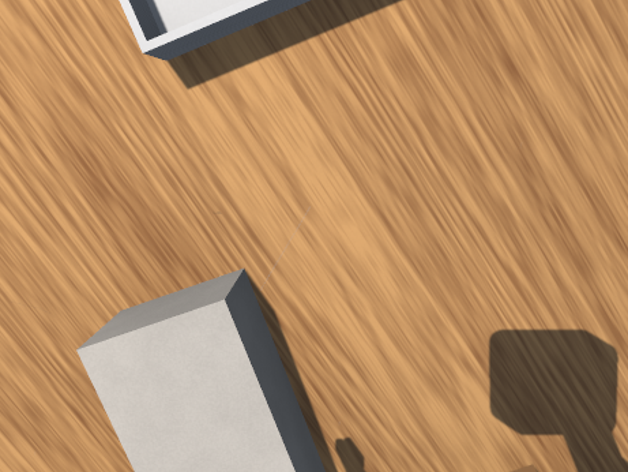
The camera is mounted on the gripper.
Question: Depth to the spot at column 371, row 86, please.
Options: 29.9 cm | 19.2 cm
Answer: 19.2 cm

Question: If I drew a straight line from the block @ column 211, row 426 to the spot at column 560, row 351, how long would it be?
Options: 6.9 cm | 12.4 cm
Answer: 12.4 cm

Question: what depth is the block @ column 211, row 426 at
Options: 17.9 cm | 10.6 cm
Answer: 17.9 cm

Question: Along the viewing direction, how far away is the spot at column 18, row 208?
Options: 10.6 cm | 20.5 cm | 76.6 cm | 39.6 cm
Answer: 20.5 cm

